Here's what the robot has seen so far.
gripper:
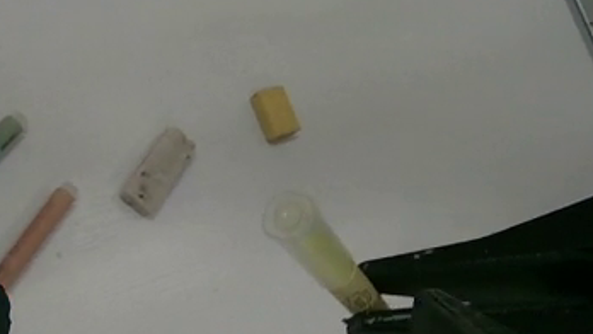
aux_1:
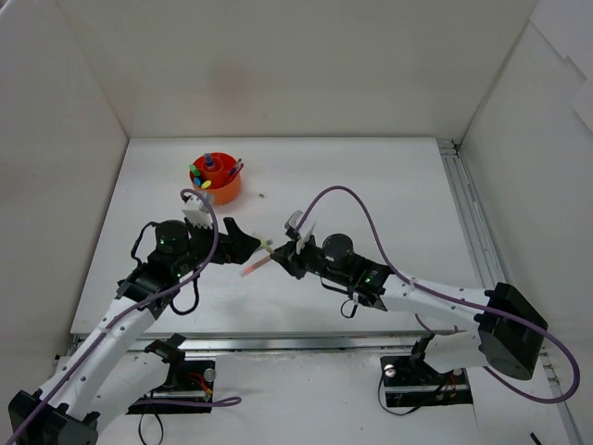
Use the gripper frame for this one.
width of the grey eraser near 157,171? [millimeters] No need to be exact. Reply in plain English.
To grasp the grey eraser near 157,171, the gripper must open about 24 millimeters.

